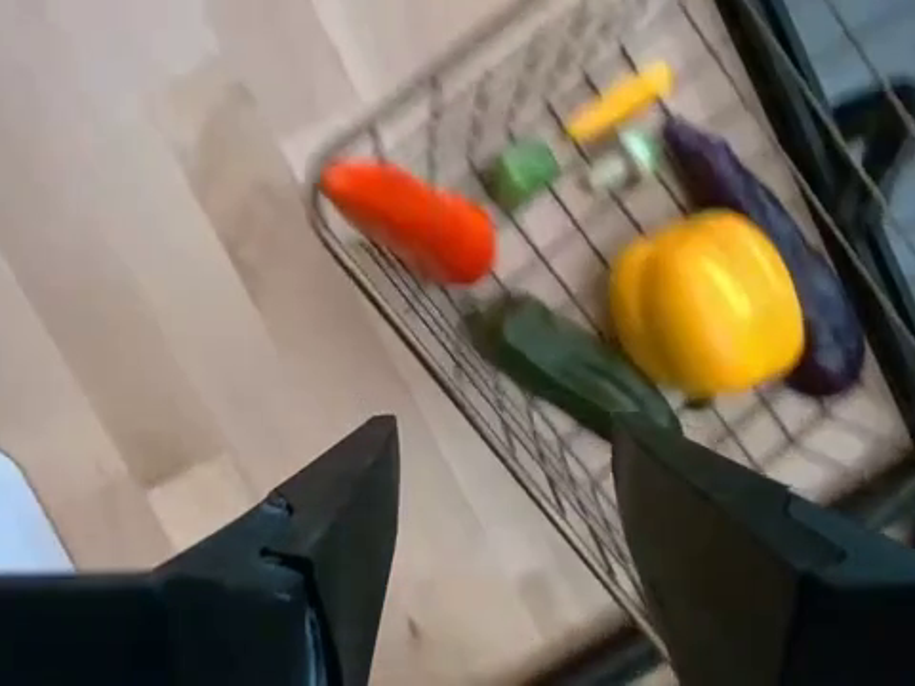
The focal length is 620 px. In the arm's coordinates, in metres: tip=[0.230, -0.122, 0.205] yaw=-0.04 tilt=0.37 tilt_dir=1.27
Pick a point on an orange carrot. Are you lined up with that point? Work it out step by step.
Orange carrot: at (408, 214)
Spot straight below the gripper: (416, 379)
Error right in the image ≈ -0.010 m
Error up in the image ≈ 0.063 m
Image right, in the arm's axes = (cos(yaw), sin(yaw)) = (cos(-0.04), sin(-0.04)) = (0.999, -0.040)
Image up, in the arm's axes = (-sin(yaw), cos(yaw)) = (0.040, 0.999)
Move = error right × image right + error up × image up = -0.010 × (0.999, -0.040) + 0.063 × (0.040, 0.999) = (-0.007, 0.063) m
New position = tip + move = (0.230, -0.122) + (-0.007, 0.063) = (0.223, -0.059) m
Length of the move = √((-0.007)² + 0.063²) = 0.063 m
Lined up (within 0.02 m)? 0.063 ≥ 0.02, so no
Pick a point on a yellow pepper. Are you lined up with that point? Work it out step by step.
Yellow pepper: at (708, 302)
Spot straight below the gripper: (416, 379)
Error right in the image ≈ 0.120 m
Error up in the image ≈ 0.037 m
Image right, in the arm's axes = (cos(yaw), sin(yaw)) = (cos(-0.04), sin(-0.04)) = (0.999, -0.040)
Image up, in the arm's axes = (-sin(yaw), cos(yaw)) = (0.040, 0.999)
Move = error right × image right + error up × image up = 0.120 × (0.999, -0.040) + 0.037 × (0.040, 0.999) = (0.121, 0.032) m
New position = tip + move = (0.230, -0.122) + (0.121, 0.032) = (0.351, -0.090) m
Length of the move = √(0.121² + 0.032²) = 0.125 m
Lined up (within 0.02 m)? 0.125 ≥ 0.02, so no
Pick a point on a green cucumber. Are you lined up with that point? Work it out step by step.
Green cucumber: at (567, 363)
Spot straight below the gripper: (416, 379)
Error right in the image ≈ 0.072 m
Error up in the image ≈ 0.010 m
Image right, in the arm's axes = (cos(yaw), sin(yaw)) = (cos(-0.04), sin(-0.04)) = (0.999, -0.040)
Image up, in the arm's axes = (-sin(yaw), cos(yaw)) = (0.040, 0.999)
Move = error right × image right + error up × image up = 0.072 × (0.999, -0.040) + 0.010 × (0.040, 0.999) = (0.072, 0.007) m
New position = tip + move = (0.230, -0.122) + (0.072, 0.007) = (0.302, -0.115) m
Length of the move = √(0.072² + 0.007²) = 0.072 m
Lined up (within 0.02 m)? 0.072 ≥ 0.02, so no
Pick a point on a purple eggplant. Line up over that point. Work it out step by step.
Purple eggplant: at (818, 305)
Spot straight below the gripper: (416, 379)
Error right in the image ≈ 0.193 m
Error up in the image ≈ 0.038 m
Image right, in the arm's axes = (cos(yaw), sin(yaw)) = (cos(-0.04), sin(-0.04)) = (0.999, -0.040)
Image up, in the arm's axes = (-sin(yaw), cos(yaw)) = (0.040, 0.999)
Move = error right × image right + error up × image up = 0.193 × (0.999, -0.040) + 0.038 × (0.040, 0.999) = (0.194, 0.030) m
New position = tip + move = (0.230, -0.122) + (0.194, 0.030) = (0.424, -0.092) m
Length of the move = √(0.194² + 0.030²) = 0.196 m
Lined up before the move (within 0.02 m)? 0.196 ≥ 0.02, so no
